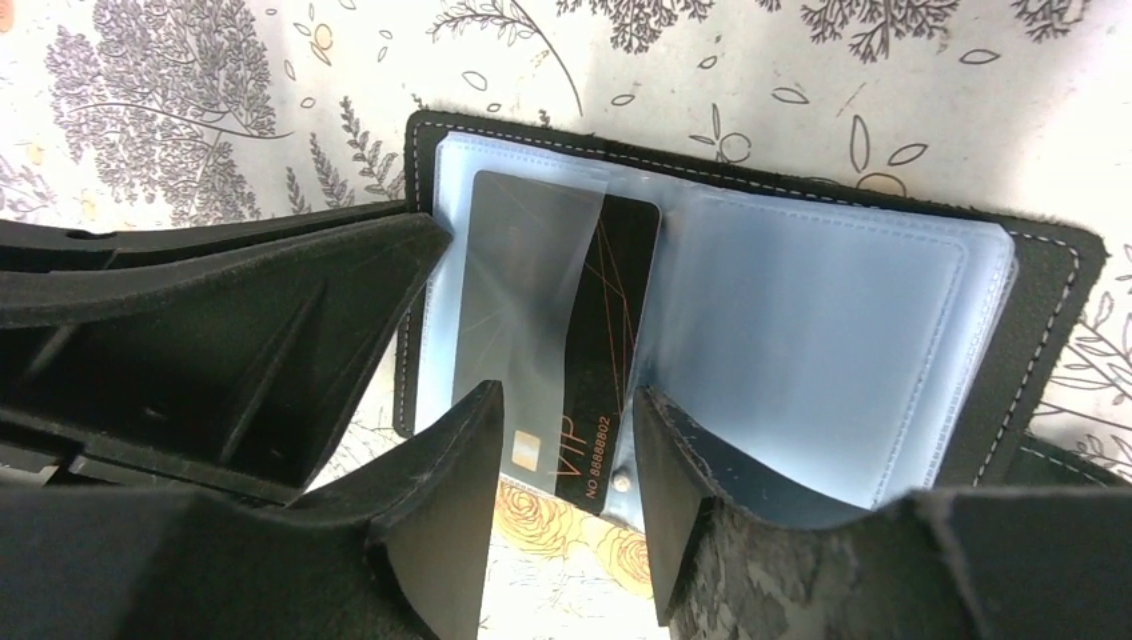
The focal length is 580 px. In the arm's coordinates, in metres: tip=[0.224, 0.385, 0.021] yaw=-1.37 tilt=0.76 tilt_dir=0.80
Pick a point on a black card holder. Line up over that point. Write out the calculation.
Black card holder: pixel (1059, 252)
Where the gripper would land: (581, 388)
Error right in the picture ≈ 0.096 m
Error up in the picture ≈ 0.041 m
Picture right, in the arm's axes = (cos(yaw), sin(yaw)) = (cos(-1.37), sin(-1.37)) = (0.199, -0.980)
Picture up, in the arm's axes = (-sin(yaw), cos(yaw)) = (0.980, 0.199)
Move = error right × picture right + error up × picture up = 0.096 × (0.199, -0.980) + 0.041 × (0.980, 0.199) = (0.059, -0.086) m
New position = tip + move = (0.224, 0.385) + (0.059, -0.086) = (0.283, 0.299) m
Length of the move = √(0.059² + (-0.086)²) = 0.104 m
Lined up before the move (within 0.02 m)? 0.104 ≥ 0.02, so no
